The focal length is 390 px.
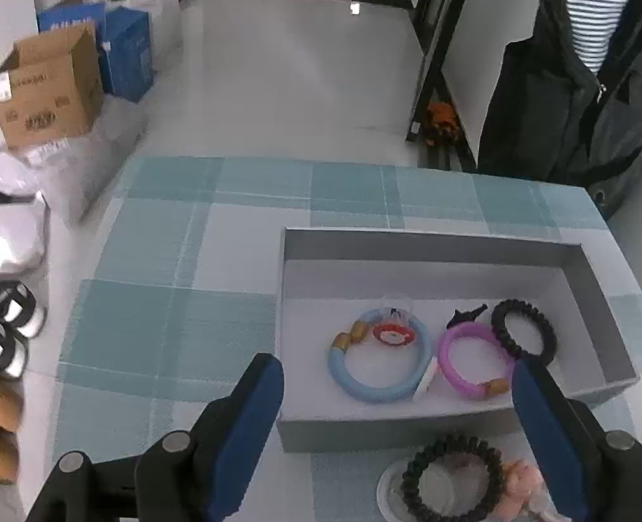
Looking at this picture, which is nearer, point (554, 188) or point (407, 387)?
point (407, 387)

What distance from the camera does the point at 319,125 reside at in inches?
42.47

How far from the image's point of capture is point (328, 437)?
15.8cm

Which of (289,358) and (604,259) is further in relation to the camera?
(604,259)

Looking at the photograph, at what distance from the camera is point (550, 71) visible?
331mm

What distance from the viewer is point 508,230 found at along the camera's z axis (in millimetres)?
295

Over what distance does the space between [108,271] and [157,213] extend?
5.8 cm

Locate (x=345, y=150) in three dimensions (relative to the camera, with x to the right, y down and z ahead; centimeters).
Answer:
(5.9, -29.3, 101.7)

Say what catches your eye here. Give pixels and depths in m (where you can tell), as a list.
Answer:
- grey open box (428, 245): 0.206 m
- small black clip (464, 315): 0.219 m
- black braided bracelet (499, 328)
- blue-checked tablecloth (173, 276): 0.242 m
- purple bracelet (448, 366)
- light-blue bracelet (342, 379)

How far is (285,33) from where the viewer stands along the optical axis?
1.51 metres

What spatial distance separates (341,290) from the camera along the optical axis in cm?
23.2

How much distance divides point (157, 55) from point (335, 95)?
0.65m

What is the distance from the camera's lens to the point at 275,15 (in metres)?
1.65

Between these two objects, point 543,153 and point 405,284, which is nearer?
point 405,284

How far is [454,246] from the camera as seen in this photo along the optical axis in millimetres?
207

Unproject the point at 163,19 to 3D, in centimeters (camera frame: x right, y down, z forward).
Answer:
(-57.9, -80.5, 108.5)

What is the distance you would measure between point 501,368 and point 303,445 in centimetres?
12.7

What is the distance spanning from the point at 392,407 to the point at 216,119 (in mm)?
1047
